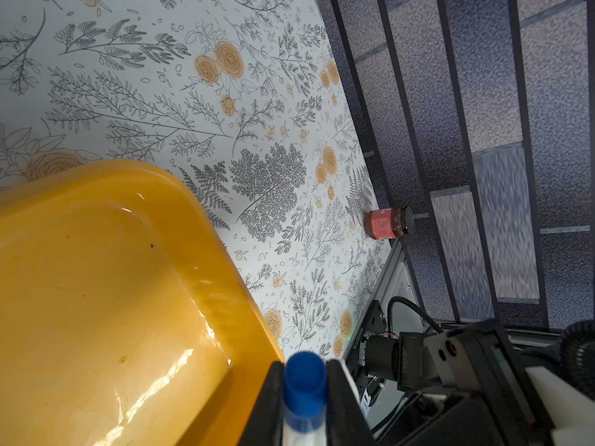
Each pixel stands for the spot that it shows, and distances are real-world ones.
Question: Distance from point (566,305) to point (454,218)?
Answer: 0.283 meters.

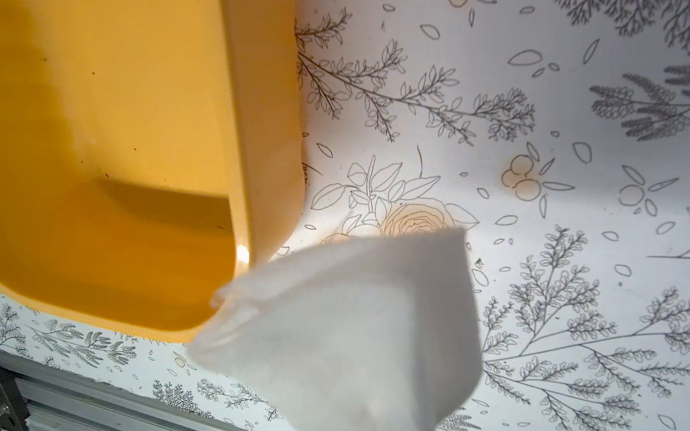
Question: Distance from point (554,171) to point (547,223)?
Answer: 0.020 meters.

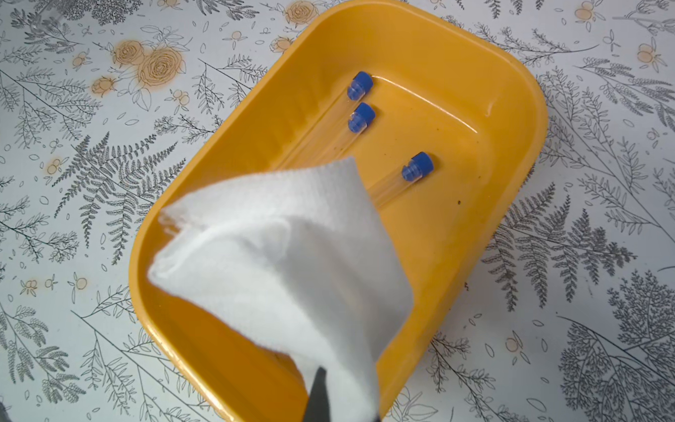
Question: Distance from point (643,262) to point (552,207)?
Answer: 0.062 meters.

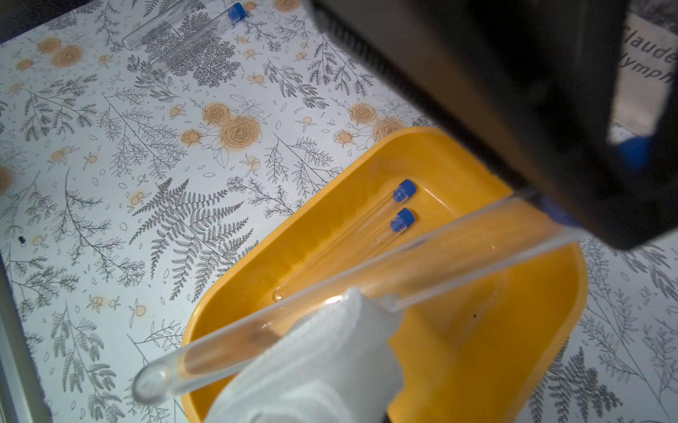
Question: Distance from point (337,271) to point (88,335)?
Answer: 0.220 meters.

